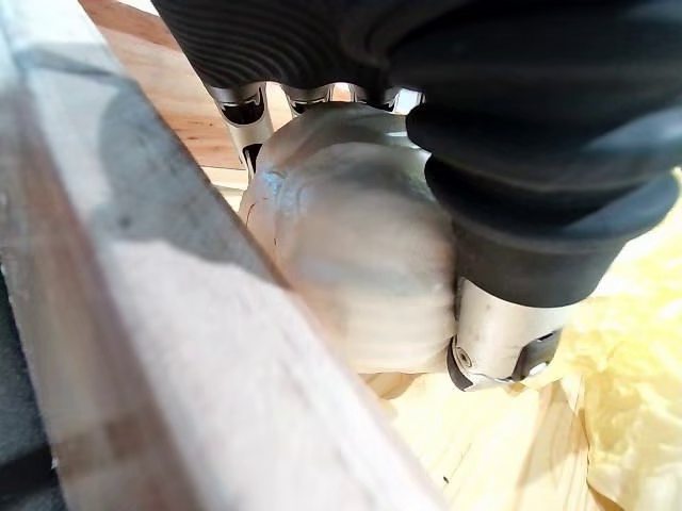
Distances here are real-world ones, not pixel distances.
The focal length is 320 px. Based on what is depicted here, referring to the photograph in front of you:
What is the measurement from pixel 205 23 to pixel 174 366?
72mm

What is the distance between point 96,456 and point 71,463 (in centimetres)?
2.1

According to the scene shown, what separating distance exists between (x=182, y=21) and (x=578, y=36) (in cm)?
7.6

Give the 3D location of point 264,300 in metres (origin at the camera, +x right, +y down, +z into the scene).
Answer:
(-0.020, 0.008, 0.074)

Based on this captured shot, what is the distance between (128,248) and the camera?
2.92 inches

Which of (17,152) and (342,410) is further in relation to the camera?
(17,152)

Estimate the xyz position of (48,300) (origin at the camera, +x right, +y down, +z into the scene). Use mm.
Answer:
(-82, 10, 87)

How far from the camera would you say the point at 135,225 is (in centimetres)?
7.8

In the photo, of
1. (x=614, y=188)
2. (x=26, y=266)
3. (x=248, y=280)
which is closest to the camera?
(x=614, y=188)

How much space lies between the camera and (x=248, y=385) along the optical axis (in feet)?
0.20

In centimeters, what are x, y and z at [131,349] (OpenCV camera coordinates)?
(-4.2, 1.6, 6.3)

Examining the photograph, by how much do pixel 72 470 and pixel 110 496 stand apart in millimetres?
24

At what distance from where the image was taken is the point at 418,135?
64 millimetres

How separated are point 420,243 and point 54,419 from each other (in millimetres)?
112

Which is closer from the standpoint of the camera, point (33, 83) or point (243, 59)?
point (243, 59)

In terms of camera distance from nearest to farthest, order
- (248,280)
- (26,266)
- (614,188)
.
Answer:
(614,188)
(248,280)
(26,266)

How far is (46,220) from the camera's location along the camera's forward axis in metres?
0.09

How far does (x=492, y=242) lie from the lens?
0.228 ft

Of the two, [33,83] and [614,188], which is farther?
[33,83]

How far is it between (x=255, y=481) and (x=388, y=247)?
0.184 feet

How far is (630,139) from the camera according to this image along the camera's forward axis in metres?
0.05

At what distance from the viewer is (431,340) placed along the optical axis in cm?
8.7

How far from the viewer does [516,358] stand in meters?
0.08
